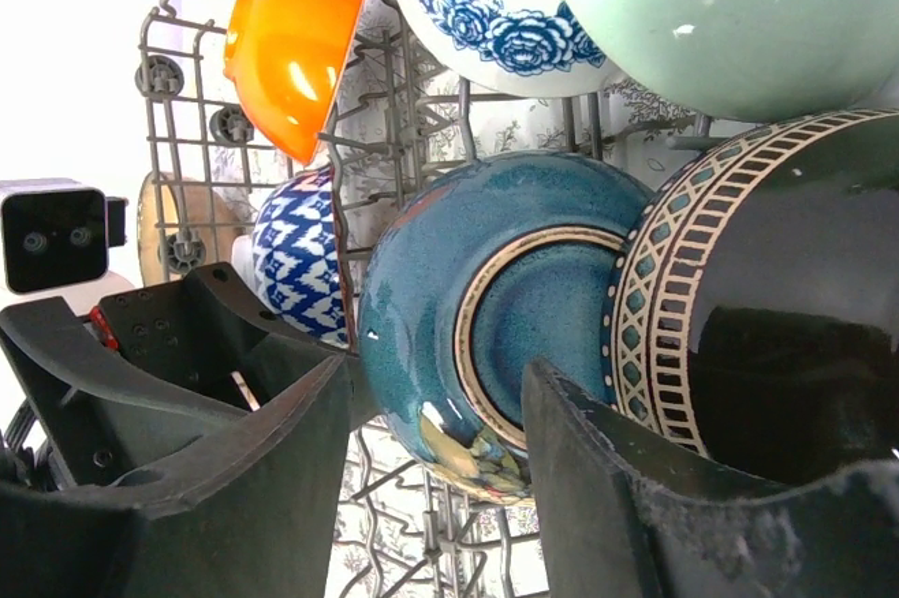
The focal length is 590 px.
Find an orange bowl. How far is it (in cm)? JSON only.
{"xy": [298, 0], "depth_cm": 27.8}
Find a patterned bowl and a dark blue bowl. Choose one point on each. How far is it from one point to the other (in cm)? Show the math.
Patterned bowl: pixel (302, 277), depth ≈ 27.4 cm
Dark blue bowl: pixel (499, 247), depth ≈ 15.4 cm
Gap in the image plane ≈ 7.9 cm
Depth gap = 27.4 − 15.4 = 12.0 cm
Total distance = √(gap in the image plane² + depth gap²) = √(7.9² + 12.0²) = 14.4 cm
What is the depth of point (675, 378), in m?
0.121
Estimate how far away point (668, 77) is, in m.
0.141
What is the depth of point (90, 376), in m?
0.193
